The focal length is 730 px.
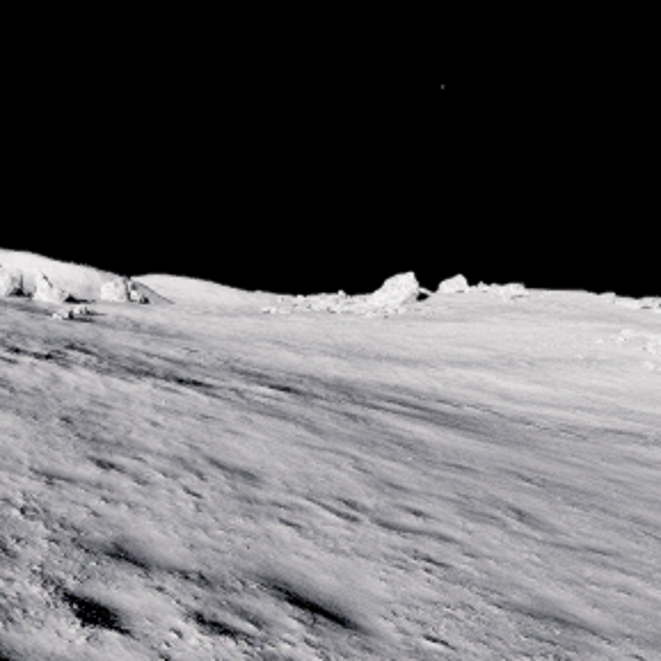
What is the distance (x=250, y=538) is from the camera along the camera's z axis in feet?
24.9

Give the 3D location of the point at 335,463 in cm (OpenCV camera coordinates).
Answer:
(-4, 213, 1223)

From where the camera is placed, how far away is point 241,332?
1719 inches

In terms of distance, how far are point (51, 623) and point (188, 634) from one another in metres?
0.96

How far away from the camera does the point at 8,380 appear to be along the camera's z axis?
13414mm

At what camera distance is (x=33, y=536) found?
617 centimetres

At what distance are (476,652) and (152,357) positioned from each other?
18807 mm

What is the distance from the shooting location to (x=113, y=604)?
531 centimetres

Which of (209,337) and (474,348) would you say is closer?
(209,337)

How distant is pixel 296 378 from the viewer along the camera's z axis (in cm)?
2541

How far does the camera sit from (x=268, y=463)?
11.2 m

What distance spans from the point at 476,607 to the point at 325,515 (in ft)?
7.60

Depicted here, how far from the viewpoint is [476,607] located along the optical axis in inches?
286

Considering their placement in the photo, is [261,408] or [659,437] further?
[659,437]

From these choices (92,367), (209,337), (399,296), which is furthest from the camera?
(399,296)

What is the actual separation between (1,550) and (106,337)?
2478cm

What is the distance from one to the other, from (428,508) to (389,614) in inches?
161

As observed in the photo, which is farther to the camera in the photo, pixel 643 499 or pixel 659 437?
pixel 659 437

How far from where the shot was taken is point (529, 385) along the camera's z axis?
3387 cm

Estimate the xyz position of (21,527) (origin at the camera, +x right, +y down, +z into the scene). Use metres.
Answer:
(-2.80, 1.79, 6.31)

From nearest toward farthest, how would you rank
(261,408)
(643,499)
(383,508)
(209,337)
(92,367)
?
(383,508)
(643,499)
(261,408)
(92,367)
(209,337)

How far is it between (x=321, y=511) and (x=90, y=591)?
13.7 ft

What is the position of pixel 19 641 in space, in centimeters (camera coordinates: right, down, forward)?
(-197, 197, 446)
